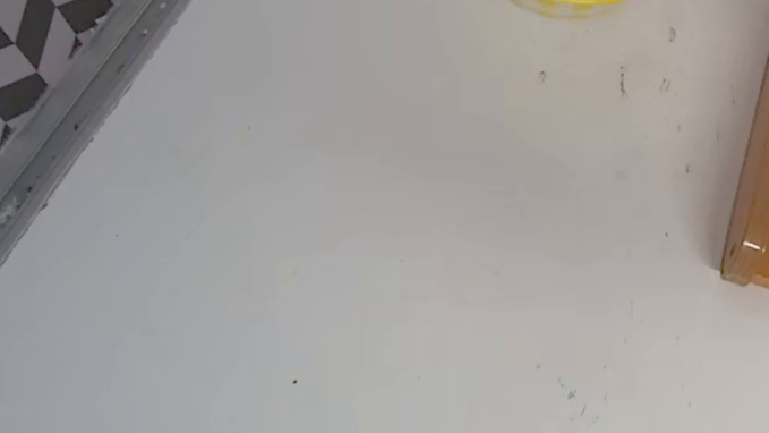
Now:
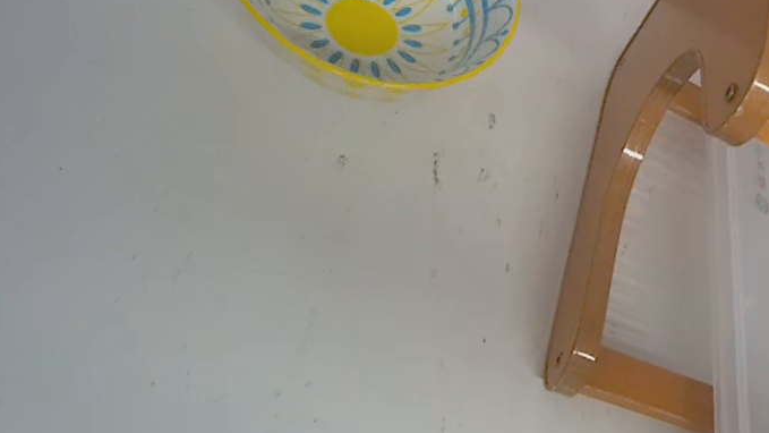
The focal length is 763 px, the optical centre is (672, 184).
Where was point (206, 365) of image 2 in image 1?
[440, 242]
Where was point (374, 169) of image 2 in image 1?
[567, 80]
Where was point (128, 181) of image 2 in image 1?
[377, 95]
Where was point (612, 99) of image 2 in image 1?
out of view
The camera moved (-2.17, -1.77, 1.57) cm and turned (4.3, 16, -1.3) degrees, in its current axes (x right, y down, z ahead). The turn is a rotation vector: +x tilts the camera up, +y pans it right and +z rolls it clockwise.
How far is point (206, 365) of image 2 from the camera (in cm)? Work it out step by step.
Same point in image 1: (440, 242)
Lens distortion: small, but non-square pixels can throw off triangulation
Estimated depth ~ 28.4 cm
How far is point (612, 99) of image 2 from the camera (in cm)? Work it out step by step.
Same point in image 1: out of view, so can't triangulate
Estimated depth ~ 40.8 cm
